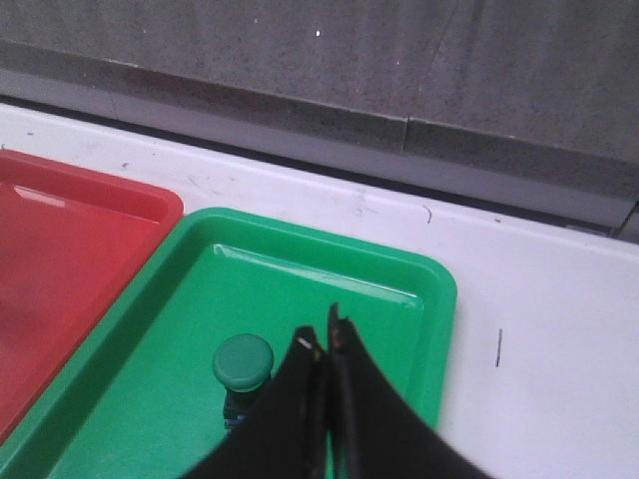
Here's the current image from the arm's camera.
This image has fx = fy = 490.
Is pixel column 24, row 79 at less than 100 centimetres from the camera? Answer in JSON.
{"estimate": true}
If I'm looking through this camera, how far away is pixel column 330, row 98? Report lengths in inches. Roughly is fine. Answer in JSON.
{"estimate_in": 20}
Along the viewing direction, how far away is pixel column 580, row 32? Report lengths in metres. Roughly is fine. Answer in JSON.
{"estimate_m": 0.65}
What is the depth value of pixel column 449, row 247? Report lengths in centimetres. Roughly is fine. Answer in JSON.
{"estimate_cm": 49}
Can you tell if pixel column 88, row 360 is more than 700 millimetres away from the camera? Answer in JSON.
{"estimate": false}
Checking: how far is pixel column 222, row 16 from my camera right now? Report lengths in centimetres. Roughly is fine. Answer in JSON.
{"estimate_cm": 65}
